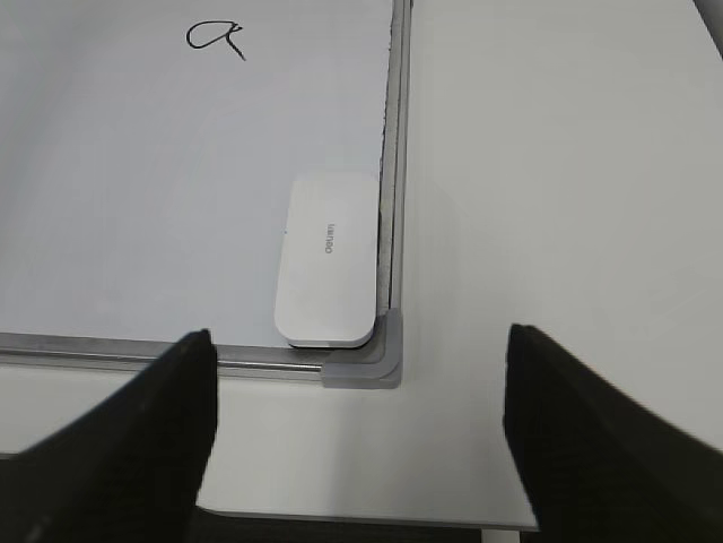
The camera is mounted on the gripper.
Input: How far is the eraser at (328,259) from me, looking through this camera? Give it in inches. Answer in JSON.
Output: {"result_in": 14.3}
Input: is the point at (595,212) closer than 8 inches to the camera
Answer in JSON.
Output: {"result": false}
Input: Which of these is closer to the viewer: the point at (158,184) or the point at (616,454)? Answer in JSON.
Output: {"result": "point at (616,454)"}
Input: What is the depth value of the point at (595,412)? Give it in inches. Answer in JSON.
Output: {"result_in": 3.3}
